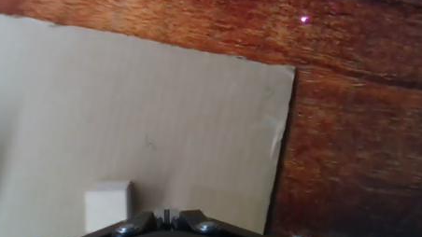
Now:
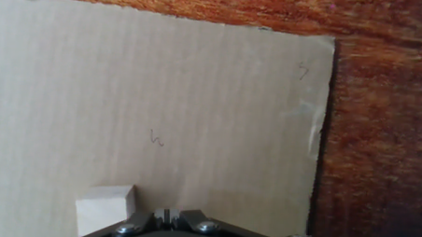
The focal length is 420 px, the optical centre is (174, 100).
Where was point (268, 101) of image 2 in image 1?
[241, 115]
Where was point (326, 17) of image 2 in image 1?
[289, 50]
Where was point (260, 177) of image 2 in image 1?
[233, 176]
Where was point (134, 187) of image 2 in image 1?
[131, 182]
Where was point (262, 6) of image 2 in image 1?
[240, 40]
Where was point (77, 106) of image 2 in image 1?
[86, 115]
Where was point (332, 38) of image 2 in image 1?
[293, 67]
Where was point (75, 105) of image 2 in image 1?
[84, 114]
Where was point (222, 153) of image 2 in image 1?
[204, 156]
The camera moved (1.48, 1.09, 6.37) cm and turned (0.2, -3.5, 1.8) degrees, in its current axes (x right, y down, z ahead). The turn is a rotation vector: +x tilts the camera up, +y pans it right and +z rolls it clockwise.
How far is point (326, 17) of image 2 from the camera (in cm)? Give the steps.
In image 1: (289, 50)
Lens distortion: small
Without the rotation = (289, 50) rotated by (-0.2, 3.5, -1.8) degrees = (315, 46)
Shift in y = 46 - 17 = 29 px
Pixels from centre = 46 - 100 = -54 px
Depth = (focal length * move down - pixels from centre * move ahead) / shift = (420 * 1.09 - (-54) * 6.37) / 29 = (457.8 - (-343.98)) / 29 = 801.78 / 29 = 27.6 cm
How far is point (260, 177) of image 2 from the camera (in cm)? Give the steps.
In image 1: (233, 176)
Lens distortion: small
Without the rotation = (233, 176) rotated by (-0.2, 3.5, -1.8) degrees = (262, 176)
Shift in x = 262 - 260 = 2 px, too small to triangulate
Depth ~ 27.0 cm
